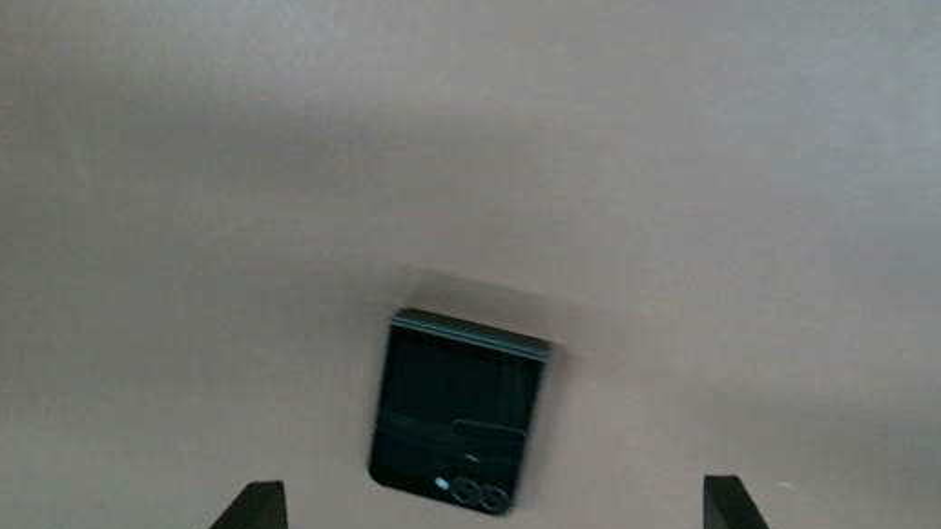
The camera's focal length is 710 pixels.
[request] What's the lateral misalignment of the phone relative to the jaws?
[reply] 0.026 meters to the left
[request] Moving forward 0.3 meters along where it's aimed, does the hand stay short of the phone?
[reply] No
